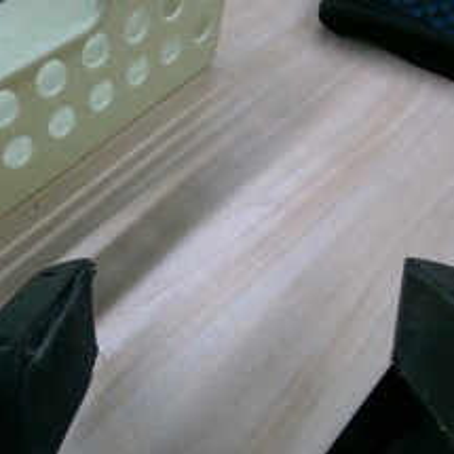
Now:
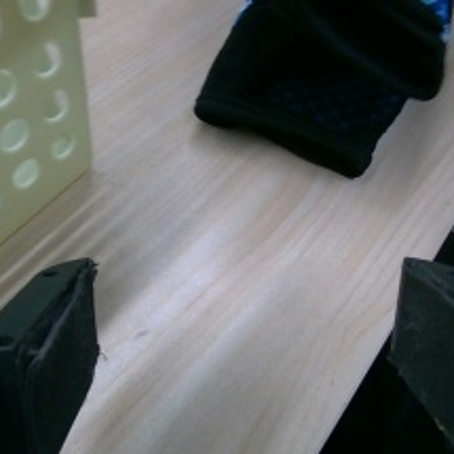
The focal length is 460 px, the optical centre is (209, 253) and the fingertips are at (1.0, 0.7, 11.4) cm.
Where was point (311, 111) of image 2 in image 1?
[430, 16]
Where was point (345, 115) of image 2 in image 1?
out of view
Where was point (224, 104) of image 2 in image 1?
[351, 4]
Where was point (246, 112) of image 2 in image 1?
[371, 12]
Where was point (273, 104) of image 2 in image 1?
[394, 7]
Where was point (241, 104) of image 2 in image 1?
[368, 4]
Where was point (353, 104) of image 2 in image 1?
out of view
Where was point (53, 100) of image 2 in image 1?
out of view
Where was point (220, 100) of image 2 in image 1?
[346, 2]
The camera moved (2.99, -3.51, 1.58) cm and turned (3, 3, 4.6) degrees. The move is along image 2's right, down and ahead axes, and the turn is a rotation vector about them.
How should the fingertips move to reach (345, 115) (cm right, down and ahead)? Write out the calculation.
In image 1: out of view, so can't triangulate
Depth ≈ 17.8 cm
Right of the camera = (x − centre x) × depth ÷ focal length = (345 − 209) × 17.8 ÷ 460 = 5.3 cm
Down from the camera = (y − centre y) × depth ÷ focal length = (115 − 253) × 17.8 ÷ 460 = -5.3 cm
From the fingertips = (right, down, depth) − fingertips = (5.3, -5.3, 17.8) − (1.0, 0.7, 11.4) = (4.3, -6.0, 6.4) cm
Would the fingertips close on that exact spot? no
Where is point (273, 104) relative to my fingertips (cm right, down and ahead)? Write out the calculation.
In image 1: (394, 7)
Lens distortion: small
Without the rotation = (394, 7) rotated by (-3, -3, -4.6) degrees = (344, 29)
Shift in y = 29 − 104 = -75 px
Pixels from centre = 29 − 253 = -224 px
Depth = (focal length × move down − pixels from centre × move ahead) ÷ shift = (460 × (-3.51) − (-224) × 1.58) ÷ (-75) = (-1614.6 − (-353.92)) ÷ (-75) = -1260.68 ÷ (-75) = 16.8 cm
Right of the camera = (x − centre x) × depth ÷ focal length = (273 − 209) × 16.8 ÷ 460 = 2.3 cm
Down from the camera = (y − centre y) × depth ÷ focal length = (104 − 253) × 16.8 ÷ 460 = -5.4 cm
From the fingertips = (right, down, depth) − fingertips = (2.3, -5.4, 16.8) − (1.0, 0.7, 11.4) = (1.3, -6.1, 5.4) cm
Would the fingertips close on that exact spot? no
